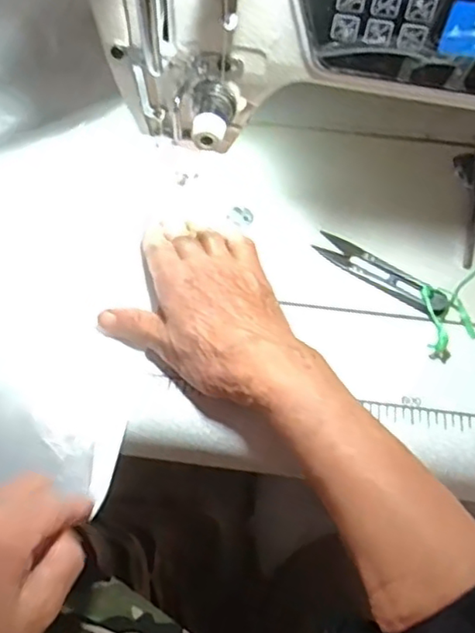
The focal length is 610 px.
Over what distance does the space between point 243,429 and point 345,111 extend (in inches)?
11.19

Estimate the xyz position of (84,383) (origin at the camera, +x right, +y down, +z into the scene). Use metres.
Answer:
(-0.093, 0.041, 0.373)

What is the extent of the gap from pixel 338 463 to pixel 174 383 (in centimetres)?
11.7

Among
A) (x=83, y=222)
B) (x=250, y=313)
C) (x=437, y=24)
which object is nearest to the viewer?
(x=437, y=24)

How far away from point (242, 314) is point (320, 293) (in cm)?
7.9

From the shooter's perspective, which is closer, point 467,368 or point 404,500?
point 404,500

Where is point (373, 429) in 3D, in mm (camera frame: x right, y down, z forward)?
(72, 60, 325)

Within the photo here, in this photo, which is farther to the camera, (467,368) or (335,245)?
(335,245)

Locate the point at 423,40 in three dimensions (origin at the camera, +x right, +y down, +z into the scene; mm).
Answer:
(87, -128, 294)

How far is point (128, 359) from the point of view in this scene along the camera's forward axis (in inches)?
15.06

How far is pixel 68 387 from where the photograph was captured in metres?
0.37

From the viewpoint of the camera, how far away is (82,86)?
50.3cm

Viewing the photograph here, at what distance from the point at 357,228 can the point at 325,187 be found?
0.05 meters

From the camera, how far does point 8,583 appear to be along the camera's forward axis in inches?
10.52

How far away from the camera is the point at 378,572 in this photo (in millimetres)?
296

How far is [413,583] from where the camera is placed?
0.933ft

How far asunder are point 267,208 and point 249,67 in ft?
0.46

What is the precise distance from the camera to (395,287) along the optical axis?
0.42 m

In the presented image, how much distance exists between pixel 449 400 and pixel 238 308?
5.59 inches

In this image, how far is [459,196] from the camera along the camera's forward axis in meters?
0.47

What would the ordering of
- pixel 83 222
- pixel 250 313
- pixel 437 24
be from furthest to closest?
1. pixel 83 222
2. pixel 250 313
3. pixel 437 24

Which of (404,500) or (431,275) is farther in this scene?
(431,275)

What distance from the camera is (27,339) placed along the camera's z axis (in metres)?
0.38
